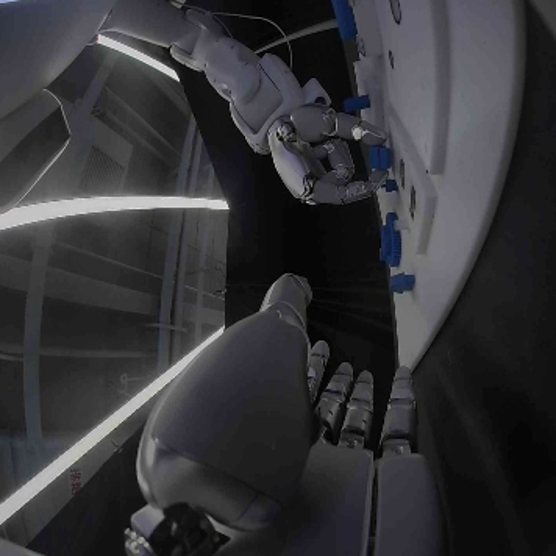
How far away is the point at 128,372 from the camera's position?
1.866 metres

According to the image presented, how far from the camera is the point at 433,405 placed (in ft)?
0.406

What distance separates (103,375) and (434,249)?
8.171 feet

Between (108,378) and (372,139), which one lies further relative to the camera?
(108,378)

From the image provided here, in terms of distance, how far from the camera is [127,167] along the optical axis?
2200 mm

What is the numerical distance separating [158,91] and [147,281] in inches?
95.25

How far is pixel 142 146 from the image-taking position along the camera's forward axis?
7.867ft

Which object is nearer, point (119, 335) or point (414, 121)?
point (414, 121)

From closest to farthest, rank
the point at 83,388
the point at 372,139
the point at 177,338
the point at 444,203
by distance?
the point at 444,203
the point at 372,139
the point at 83,388
the point at 177,338

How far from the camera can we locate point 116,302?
1.738 m

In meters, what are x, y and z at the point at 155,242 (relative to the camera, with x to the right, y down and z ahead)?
(-1.486, -0.370, 2.356)

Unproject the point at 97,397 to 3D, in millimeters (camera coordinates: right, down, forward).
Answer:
(-1786, 920, 1516)

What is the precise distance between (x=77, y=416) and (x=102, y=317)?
83.7 centimetres

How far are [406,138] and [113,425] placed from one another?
1694 mm

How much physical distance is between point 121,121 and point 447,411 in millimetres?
3324

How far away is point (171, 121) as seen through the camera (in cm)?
283.5

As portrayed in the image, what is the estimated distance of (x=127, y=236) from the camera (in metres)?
2.009

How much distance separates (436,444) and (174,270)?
2.660 m

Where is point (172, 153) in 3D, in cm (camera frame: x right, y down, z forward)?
(-157.3, -155.8, 286.4)

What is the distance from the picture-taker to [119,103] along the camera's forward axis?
1988mm

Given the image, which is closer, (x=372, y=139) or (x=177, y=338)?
(x=372, y=139)

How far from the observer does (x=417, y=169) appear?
0.120 metres

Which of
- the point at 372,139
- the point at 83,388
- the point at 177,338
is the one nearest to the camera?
the point at 372,139
